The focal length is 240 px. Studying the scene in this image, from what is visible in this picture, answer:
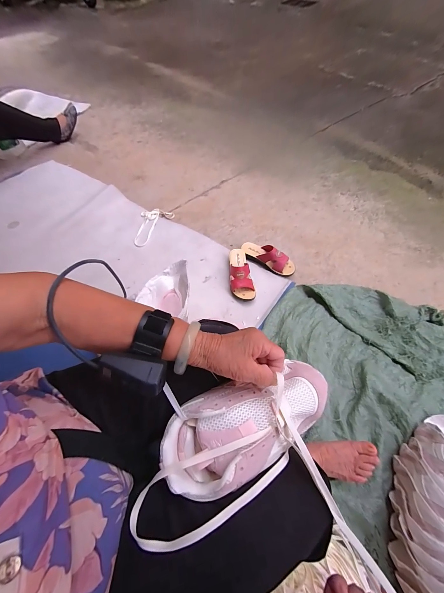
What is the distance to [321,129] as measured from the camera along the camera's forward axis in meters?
1.634

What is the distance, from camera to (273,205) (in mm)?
1170

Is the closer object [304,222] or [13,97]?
[304,222]

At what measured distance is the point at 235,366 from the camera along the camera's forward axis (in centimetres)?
27.3

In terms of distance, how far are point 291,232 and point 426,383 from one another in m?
0.717

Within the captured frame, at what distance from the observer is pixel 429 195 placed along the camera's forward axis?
4.002ft

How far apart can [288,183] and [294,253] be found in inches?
19.81

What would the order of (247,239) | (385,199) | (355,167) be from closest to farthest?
(247,239) < (385,199) < (355,167)

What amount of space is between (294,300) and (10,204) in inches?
57.08

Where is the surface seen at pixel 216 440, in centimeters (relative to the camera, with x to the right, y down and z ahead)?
(-0.6, 16.6, 27.8)

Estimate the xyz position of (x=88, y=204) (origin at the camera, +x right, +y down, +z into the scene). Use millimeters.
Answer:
(-672, -463, 1218)

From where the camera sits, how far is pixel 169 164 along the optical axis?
1.381 metres

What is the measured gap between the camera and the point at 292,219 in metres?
1.111

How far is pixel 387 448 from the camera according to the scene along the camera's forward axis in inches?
25.54

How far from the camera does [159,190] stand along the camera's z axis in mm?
1241

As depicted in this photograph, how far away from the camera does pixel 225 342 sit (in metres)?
0.285

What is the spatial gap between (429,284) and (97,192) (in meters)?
1.557

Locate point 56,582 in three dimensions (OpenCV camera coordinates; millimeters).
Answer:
(-123, 212, 179)

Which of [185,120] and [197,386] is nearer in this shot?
[197,386]

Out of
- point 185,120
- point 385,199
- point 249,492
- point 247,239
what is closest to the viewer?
point 249,492

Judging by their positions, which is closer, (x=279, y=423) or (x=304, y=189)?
(x=279, y=423)

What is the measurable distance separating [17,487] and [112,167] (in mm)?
1534

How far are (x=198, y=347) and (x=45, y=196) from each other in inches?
56.89
